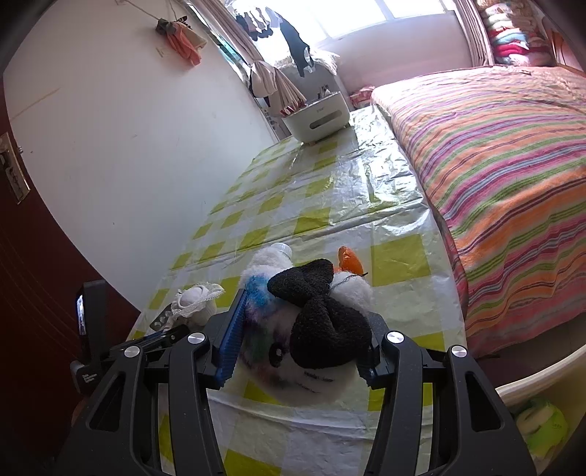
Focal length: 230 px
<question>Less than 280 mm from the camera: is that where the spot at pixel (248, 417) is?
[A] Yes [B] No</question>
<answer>A</answer>
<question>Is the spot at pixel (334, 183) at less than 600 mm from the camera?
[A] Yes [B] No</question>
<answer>A</answer>
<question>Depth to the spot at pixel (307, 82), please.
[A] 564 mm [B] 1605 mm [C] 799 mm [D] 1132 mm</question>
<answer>B</answer>
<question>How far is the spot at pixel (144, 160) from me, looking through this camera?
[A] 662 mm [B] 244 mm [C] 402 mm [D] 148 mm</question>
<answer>A</answer>
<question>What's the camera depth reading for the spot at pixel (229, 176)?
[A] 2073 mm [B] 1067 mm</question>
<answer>B</answer>
